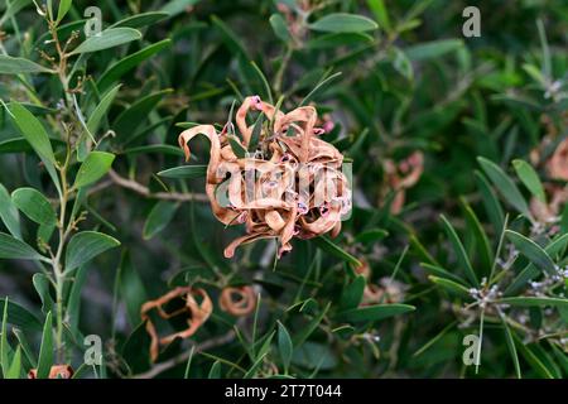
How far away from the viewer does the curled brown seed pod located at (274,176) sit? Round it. approx. 70 cm
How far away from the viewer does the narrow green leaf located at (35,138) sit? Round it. approx. 72 cm
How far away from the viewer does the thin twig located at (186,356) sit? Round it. approx. 90 cm
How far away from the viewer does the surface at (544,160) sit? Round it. approx. 97 cm
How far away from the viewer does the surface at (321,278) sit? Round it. approx. 87 cm
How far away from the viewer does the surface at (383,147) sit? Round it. approx. 103 cm
